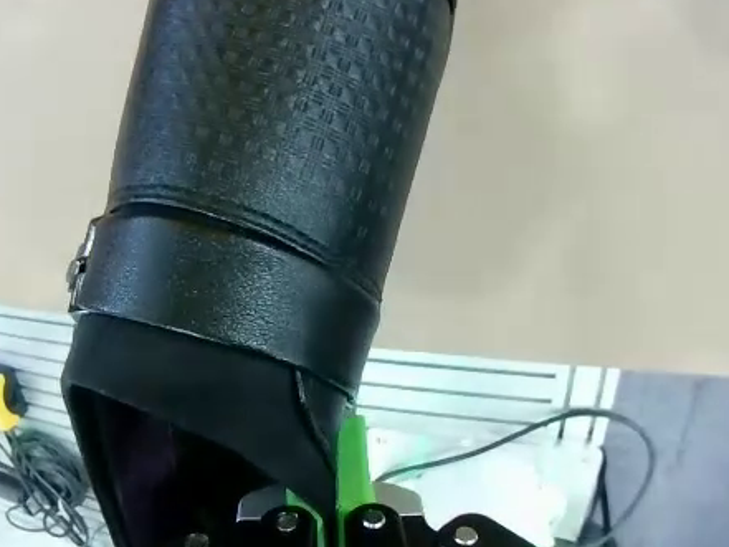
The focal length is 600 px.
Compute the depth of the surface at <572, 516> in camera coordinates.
The depth is 59.3 cm.
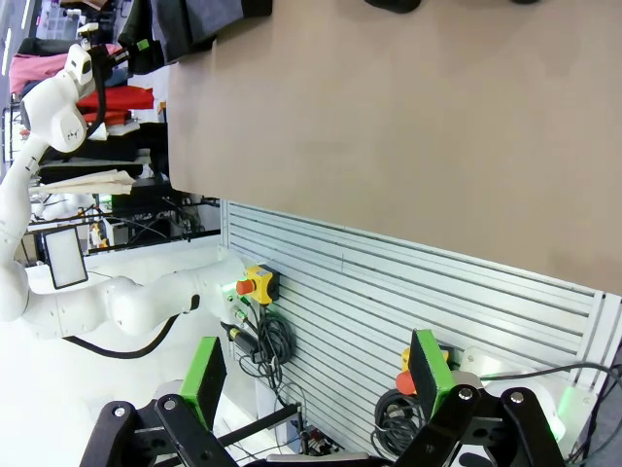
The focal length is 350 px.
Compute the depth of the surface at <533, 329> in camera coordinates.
The depth is 43.7 cm.
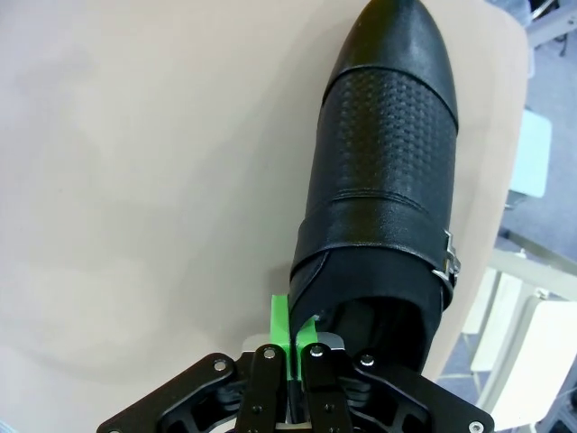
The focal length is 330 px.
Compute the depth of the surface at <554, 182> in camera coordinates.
The depth is 98.3 cm.
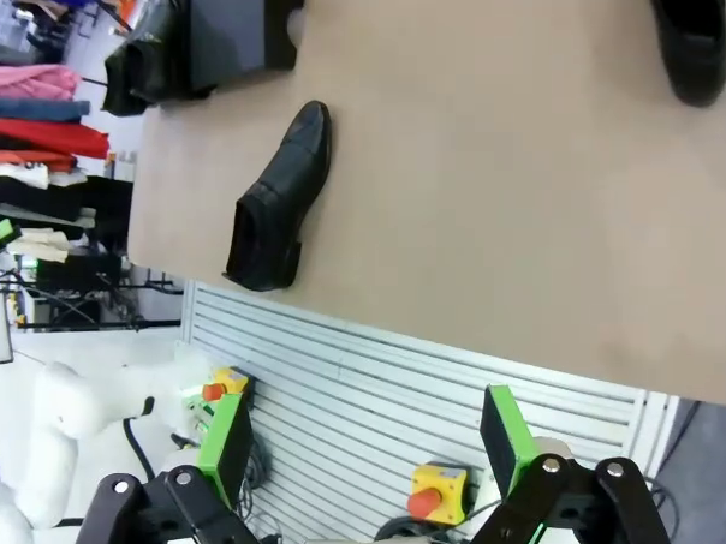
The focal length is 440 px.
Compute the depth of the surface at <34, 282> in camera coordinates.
The depth is 217.8 cm.
